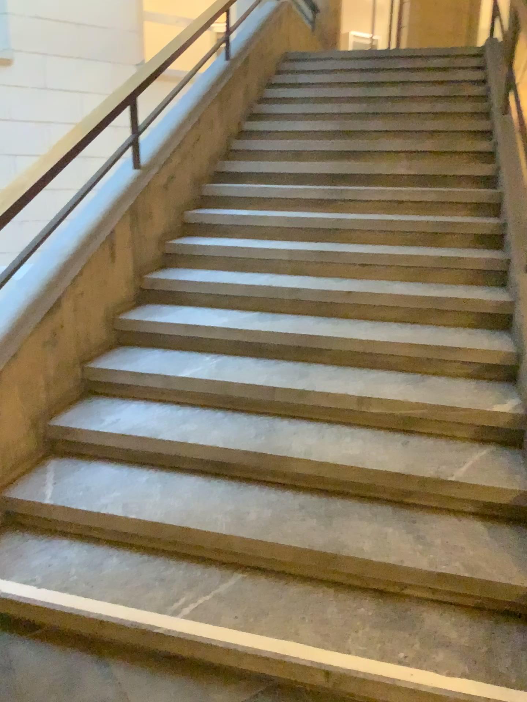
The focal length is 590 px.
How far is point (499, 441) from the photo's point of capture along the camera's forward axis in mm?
2311

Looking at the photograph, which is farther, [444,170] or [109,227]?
[444,170]

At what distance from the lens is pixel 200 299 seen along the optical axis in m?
3.16

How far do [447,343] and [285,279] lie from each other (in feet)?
3.16

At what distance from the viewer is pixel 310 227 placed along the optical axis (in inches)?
141

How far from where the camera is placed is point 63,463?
244 centimetres

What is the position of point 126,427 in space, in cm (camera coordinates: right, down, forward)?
(-57, 35, 245)

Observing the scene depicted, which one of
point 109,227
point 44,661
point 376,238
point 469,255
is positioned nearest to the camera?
point 44,661

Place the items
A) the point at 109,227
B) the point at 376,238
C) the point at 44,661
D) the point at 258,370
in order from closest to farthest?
the point at 44,661
the point at 258,370
the point at 109,227
the point at 376,238

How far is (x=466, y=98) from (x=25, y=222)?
3644 millimetres

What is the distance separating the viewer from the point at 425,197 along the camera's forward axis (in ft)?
12.4

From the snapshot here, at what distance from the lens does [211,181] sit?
409 centimetres

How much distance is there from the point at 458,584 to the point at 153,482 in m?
1.16

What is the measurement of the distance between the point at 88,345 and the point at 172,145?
4.99ft

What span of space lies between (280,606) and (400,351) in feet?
4.25

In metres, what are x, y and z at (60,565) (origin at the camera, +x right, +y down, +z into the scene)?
(-0.70, 0.77, 2.04)

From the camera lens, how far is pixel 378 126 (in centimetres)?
457

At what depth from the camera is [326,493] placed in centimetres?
226

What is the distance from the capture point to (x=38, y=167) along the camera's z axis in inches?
98.3

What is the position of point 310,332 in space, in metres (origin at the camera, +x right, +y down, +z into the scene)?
(0.23, -0.06, 2.87)

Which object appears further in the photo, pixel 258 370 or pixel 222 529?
pixel 258 370

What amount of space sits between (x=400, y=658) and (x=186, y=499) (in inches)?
35.9
